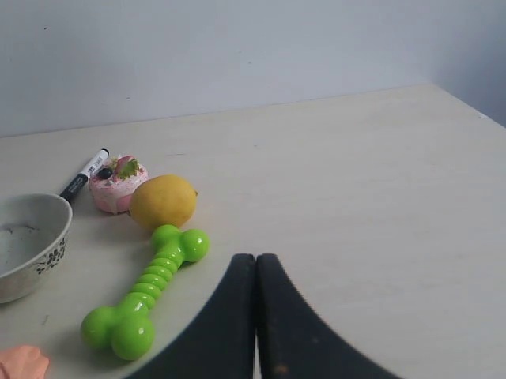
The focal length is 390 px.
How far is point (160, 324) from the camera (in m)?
0.321
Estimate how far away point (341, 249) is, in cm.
37.6
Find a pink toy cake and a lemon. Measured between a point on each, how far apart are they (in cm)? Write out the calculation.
Pink toy cake: at (115, 181), depth ≈ 43.8 cm
Lemon: at (164, 200), depth ≈ 38.6 cm
Difference in the image plane ≈ 6.9 cm
Depth difference = 43.8 - 38.6 = 5.2 cm
Total distance = sqrt(difference in the image plane^2 + depth difference^2) = sqrt(6.9^2 + 5.2^2) = 8.6 cm
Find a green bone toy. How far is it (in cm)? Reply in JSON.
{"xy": [122, 327], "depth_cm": 28.8}
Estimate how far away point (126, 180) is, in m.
0.441
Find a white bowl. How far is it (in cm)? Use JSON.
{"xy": [35, 220], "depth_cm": 40.6}
